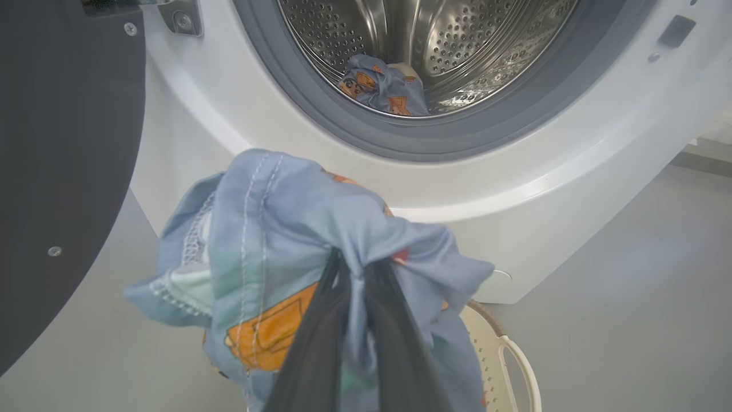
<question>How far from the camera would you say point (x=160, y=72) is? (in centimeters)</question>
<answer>23.6</answer>
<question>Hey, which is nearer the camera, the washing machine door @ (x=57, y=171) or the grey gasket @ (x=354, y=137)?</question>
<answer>washing machine door</answer>
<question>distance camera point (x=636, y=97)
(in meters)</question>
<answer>0.266</answer>
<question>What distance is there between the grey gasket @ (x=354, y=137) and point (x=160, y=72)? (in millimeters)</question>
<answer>179</answer>
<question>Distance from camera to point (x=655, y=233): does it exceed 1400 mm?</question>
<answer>nope</answer>
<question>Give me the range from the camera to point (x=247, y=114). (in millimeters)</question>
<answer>276</answer>
